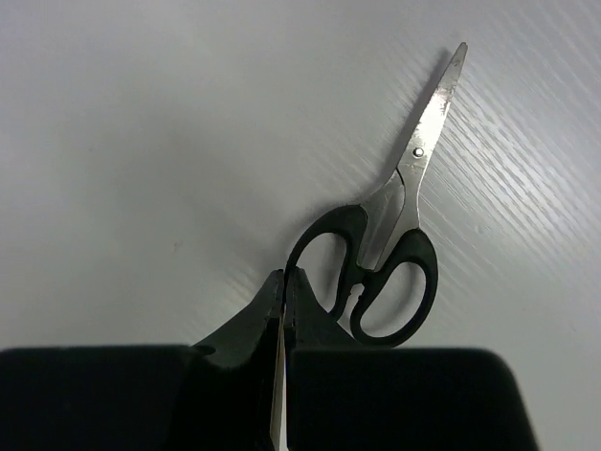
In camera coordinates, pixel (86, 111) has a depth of 15.2cm.
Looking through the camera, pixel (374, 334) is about 16.4cm away.
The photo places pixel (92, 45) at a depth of 14.6cm.
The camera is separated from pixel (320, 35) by 14.2cm.
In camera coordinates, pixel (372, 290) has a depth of 15.0cm.
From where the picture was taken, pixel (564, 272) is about 15.6cm away.
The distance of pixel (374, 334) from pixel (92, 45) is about 16.4cm.
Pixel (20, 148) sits 15.6cm from the camera.
